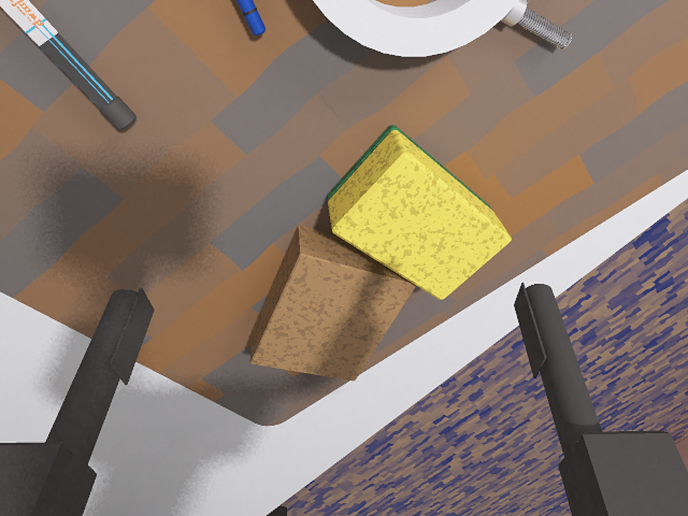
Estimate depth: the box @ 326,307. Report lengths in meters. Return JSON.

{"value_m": 0.281}

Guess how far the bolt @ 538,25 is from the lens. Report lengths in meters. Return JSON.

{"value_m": 0.216}

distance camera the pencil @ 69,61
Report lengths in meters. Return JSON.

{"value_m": 0.206}

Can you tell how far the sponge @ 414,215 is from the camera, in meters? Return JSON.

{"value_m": 0.240}

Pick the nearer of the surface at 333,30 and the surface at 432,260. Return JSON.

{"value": "surface at 333,30"}

